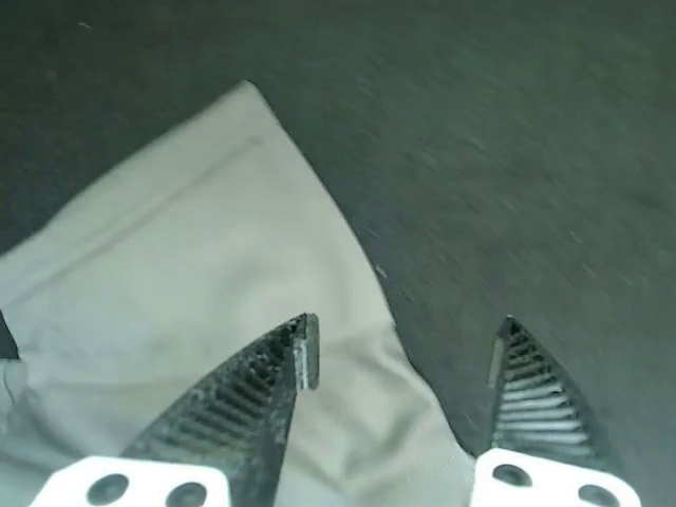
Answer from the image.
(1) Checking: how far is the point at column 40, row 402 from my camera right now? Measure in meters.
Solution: 0.202 m
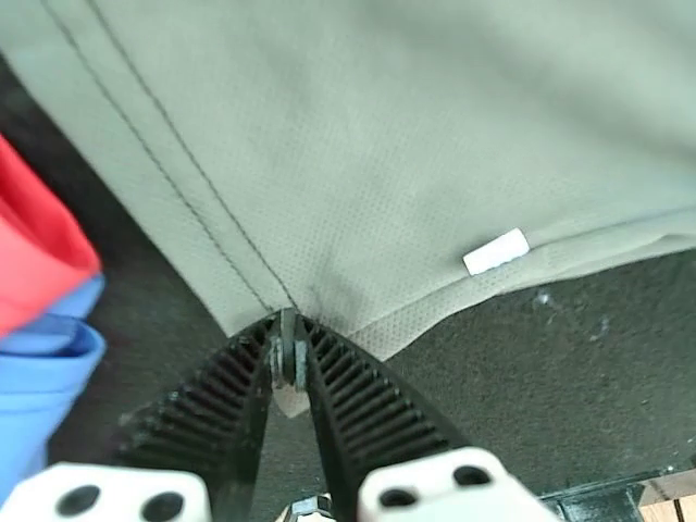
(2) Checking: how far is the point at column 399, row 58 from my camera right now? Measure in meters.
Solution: 0.122 m
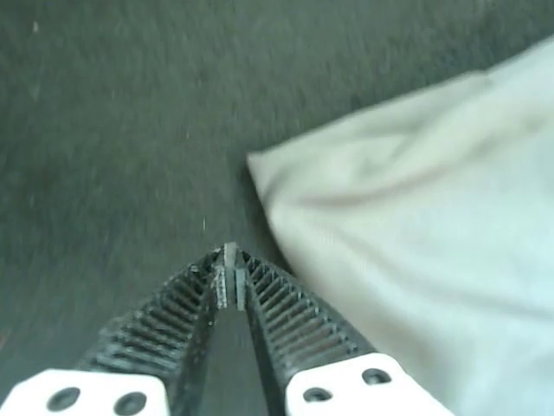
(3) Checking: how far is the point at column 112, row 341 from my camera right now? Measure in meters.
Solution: 0.087 m
